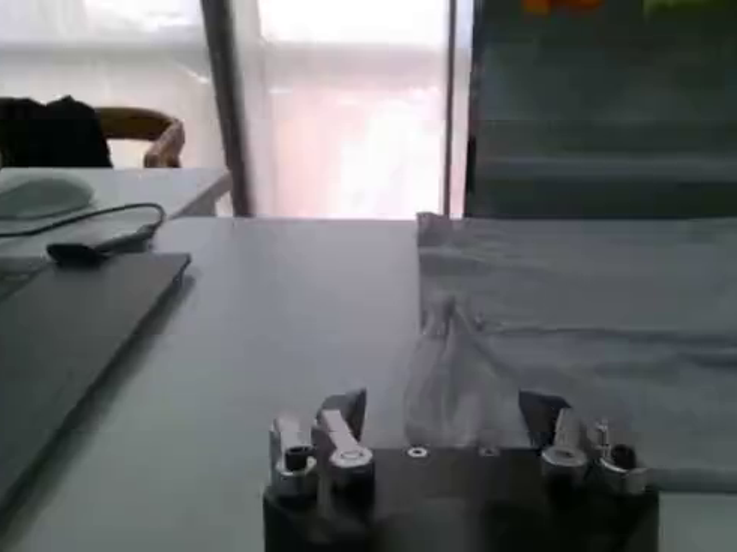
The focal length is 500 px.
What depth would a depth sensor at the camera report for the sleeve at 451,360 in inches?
11.4
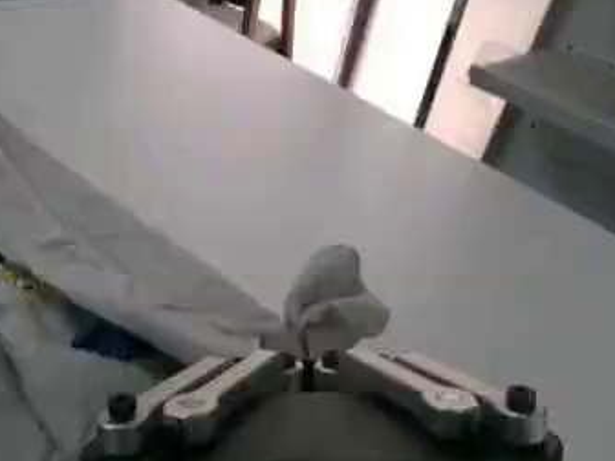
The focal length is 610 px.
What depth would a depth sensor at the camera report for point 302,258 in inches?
16.7
